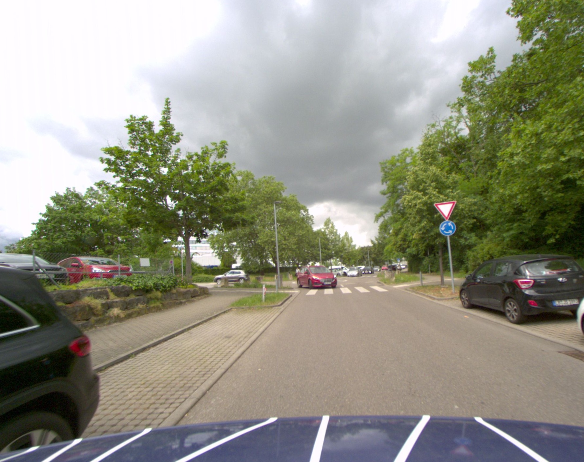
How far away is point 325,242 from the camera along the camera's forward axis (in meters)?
48.4

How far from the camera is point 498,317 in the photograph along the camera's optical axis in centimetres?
712

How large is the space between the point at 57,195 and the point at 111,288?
181ft

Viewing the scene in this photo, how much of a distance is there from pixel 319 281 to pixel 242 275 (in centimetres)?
1745

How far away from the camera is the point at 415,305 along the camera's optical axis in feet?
34.5

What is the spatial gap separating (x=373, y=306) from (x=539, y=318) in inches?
237

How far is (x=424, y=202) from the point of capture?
1200cm

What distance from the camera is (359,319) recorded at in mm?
8614

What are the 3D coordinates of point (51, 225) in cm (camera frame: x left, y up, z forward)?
(3524, 47, 4914)

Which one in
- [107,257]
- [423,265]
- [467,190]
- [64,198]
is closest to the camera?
[467,190]

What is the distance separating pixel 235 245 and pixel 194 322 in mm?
47389

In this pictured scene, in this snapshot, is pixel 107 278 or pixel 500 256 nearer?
pixel 107 278

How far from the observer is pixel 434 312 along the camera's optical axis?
890 cm

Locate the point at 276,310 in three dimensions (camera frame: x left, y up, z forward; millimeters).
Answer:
(543, -2990, 11073)

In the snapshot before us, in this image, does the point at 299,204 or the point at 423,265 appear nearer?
the point at 423,265

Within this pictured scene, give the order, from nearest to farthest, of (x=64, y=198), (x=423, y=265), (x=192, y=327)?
1. (x=192, y=327)
2. (x=423, y=265)
3. (x=64, y=198)

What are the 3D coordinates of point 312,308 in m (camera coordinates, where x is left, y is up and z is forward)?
(-0.81, -2.99, 11.12)

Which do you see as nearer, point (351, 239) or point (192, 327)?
point (192, 327)

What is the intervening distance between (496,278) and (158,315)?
431 inches

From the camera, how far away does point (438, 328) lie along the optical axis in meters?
6.78

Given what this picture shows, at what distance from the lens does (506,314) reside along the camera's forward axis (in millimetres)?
6049

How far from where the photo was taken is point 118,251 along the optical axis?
48166 mm

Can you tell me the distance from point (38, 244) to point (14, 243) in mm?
20708
